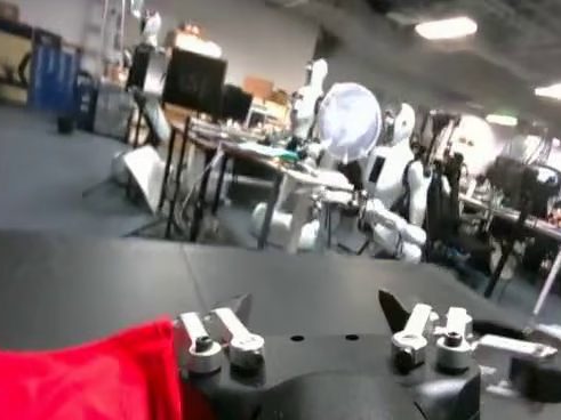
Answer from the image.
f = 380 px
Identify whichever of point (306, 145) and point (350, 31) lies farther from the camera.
Point (350, 31)
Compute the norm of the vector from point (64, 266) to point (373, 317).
42.7 cm
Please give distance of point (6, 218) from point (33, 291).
246.7 cm
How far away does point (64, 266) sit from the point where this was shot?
48.4 cm
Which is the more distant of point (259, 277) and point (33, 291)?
Point (259, 277)
